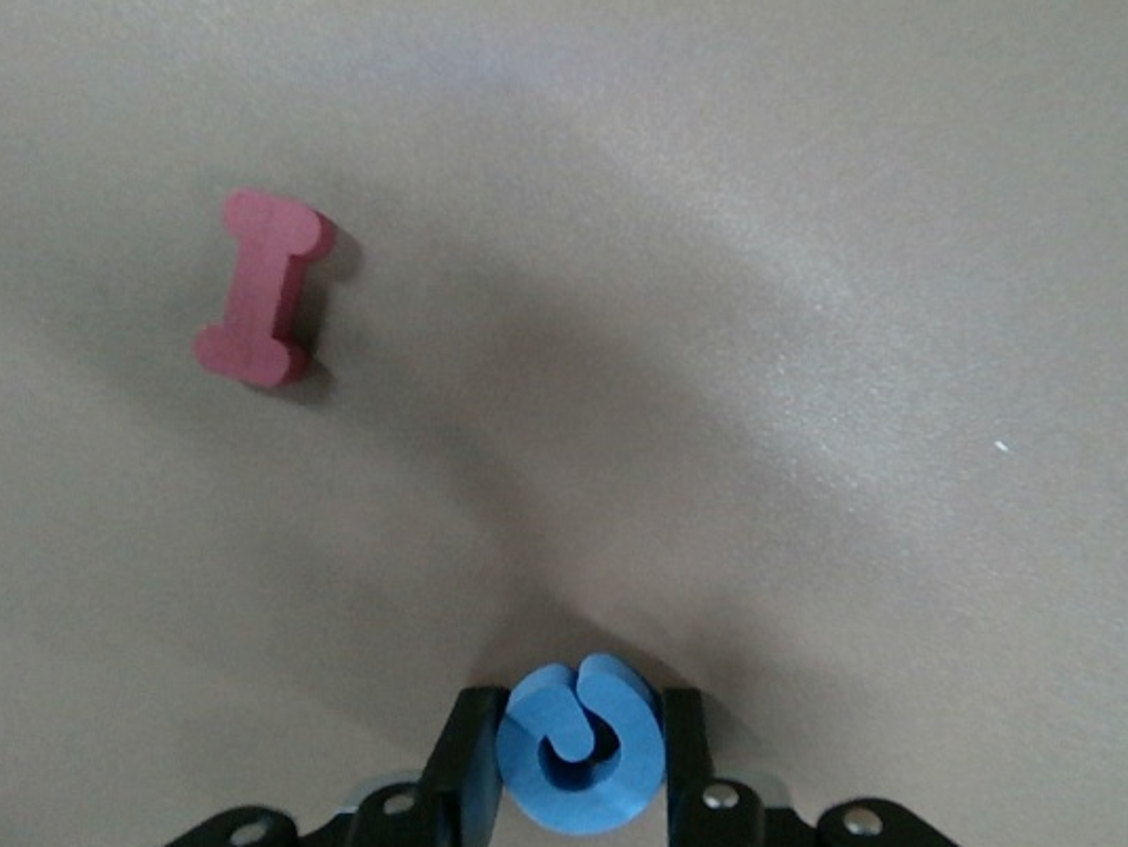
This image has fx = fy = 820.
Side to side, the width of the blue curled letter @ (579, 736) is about 2.9 cm.
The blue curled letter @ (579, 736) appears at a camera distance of 14.3 cm.
